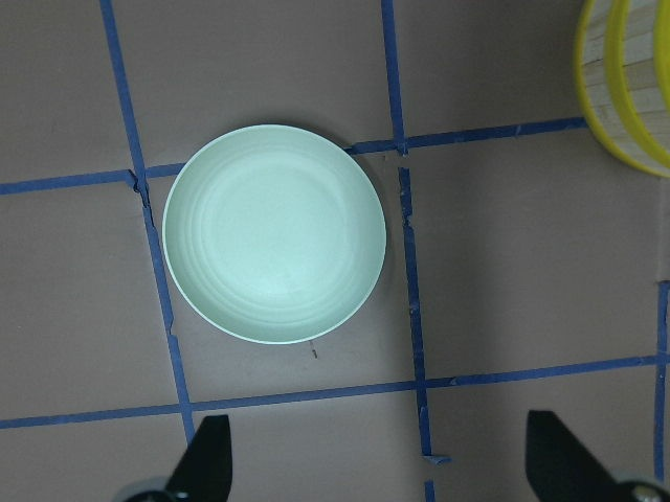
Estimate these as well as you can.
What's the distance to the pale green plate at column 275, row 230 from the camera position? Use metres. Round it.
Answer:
Its depth is about 0.46 m.
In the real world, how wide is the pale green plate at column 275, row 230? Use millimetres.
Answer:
Maybe 200 mm.
